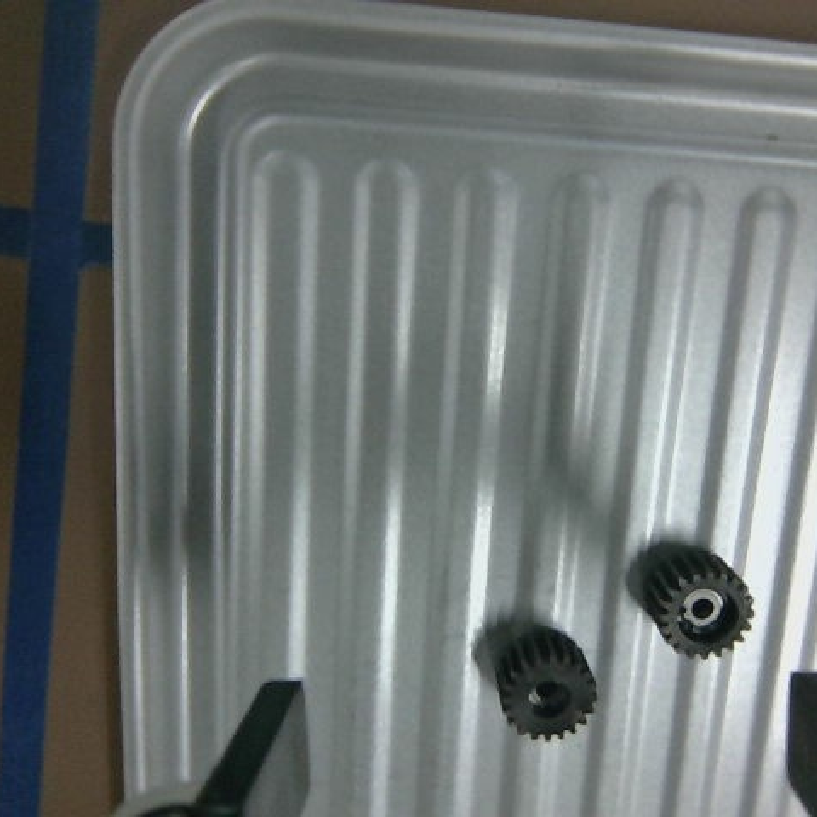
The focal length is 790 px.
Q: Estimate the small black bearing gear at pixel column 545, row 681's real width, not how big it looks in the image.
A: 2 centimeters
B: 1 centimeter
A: A
